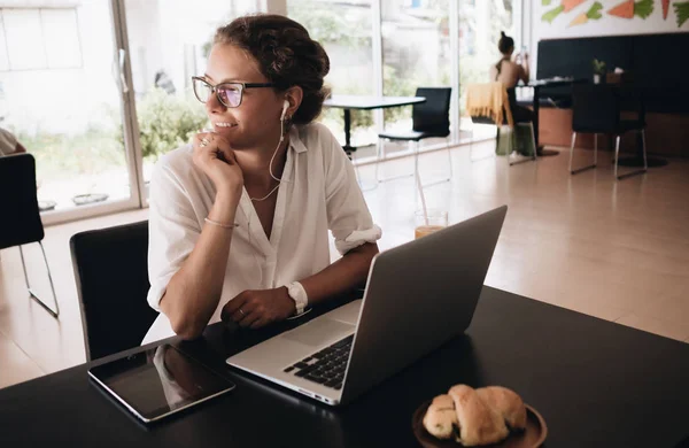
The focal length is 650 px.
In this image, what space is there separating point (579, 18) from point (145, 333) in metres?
8.00

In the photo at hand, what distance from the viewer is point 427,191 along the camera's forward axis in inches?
224

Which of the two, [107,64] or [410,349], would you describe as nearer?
[410,349]

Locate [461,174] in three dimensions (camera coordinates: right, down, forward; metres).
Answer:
(1.15, -0.49, 6.44)

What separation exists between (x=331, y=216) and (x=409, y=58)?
622cm

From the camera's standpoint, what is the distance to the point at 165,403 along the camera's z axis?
90 cm

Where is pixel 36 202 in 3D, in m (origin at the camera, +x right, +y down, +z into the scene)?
(-1.47, -0.10, 3.11)

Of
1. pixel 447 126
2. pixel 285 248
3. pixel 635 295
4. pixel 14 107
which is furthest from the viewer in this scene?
pixel 447 126

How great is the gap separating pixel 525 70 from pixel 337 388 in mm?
6432

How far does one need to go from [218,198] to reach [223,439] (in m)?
0.59

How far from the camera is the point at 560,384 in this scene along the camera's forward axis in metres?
0.94

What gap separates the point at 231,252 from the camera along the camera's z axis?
1432mm

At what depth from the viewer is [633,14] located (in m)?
7.61

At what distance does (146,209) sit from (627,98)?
487 centimetres

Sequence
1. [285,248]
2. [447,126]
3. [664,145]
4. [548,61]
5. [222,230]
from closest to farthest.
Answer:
1. [222,230]
2. [285,248]
3. [447,126]
4. [664,145]
5. [548,61]

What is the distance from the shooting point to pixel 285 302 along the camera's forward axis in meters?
1.26

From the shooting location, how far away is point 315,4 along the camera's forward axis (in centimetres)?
653

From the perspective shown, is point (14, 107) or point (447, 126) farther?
point (447, 126)

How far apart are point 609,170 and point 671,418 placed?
588 cm

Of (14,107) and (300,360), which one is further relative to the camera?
(14,107)

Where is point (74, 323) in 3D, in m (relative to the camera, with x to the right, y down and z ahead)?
(-1.31, 0.48, 3.15)

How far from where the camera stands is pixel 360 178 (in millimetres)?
6285

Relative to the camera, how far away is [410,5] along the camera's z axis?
24.4ft
